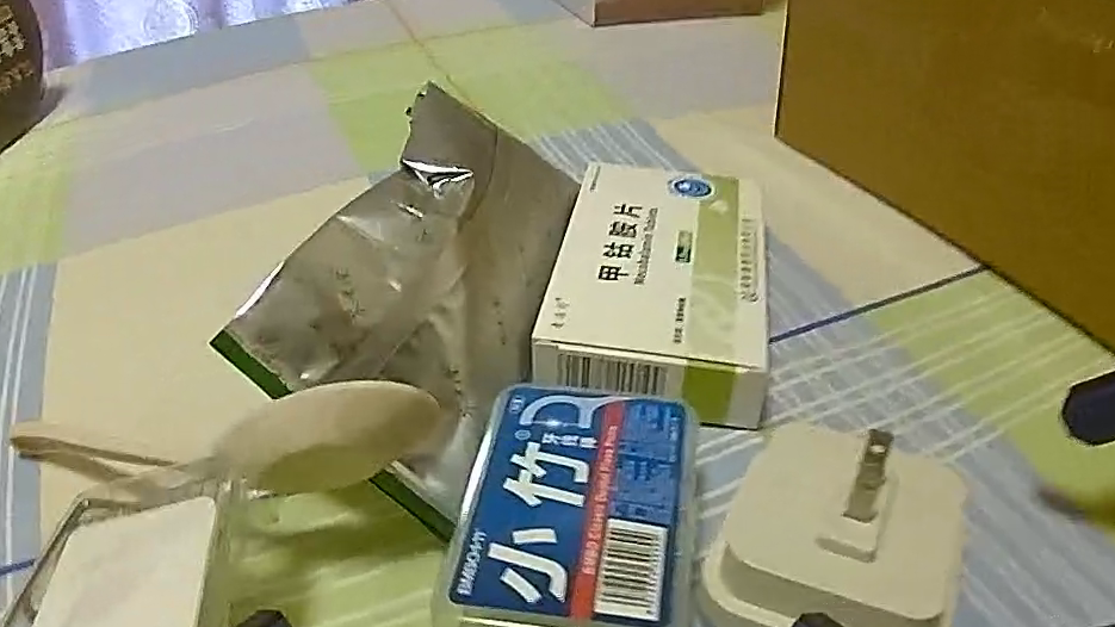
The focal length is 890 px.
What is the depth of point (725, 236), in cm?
31.0
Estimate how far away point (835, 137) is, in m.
0.391
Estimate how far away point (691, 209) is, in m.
0.322
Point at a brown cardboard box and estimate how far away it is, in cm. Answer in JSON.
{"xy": [1113, 125], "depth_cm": 26.2}
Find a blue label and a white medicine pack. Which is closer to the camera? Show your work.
Blue label: at (576, 507), depth: about 20.7 cm
White medicine pack: at (656, 292), depth: about 28.2 cm
Comparison: 20.7 < 28.2
Answer: blue label
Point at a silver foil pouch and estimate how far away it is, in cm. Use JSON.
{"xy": [425, 281], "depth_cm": 24.6}
